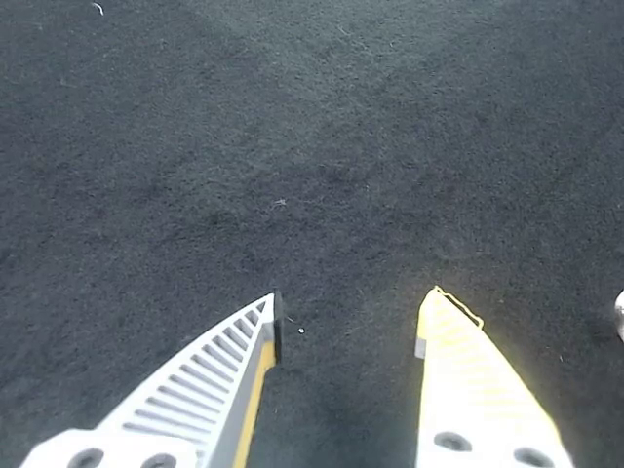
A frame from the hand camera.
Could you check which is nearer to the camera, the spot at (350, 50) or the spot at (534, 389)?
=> The spot at (534, 389).
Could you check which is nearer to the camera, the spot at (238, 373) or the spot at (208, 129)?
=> The spot at (238, 373).
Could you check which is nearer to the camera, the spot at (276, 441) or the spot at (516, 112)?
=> The spot at (276, 441).
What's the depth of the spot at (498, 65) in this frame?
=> 27 centimeters.
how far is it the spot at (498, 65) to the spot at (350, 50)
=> 9 centimeters.
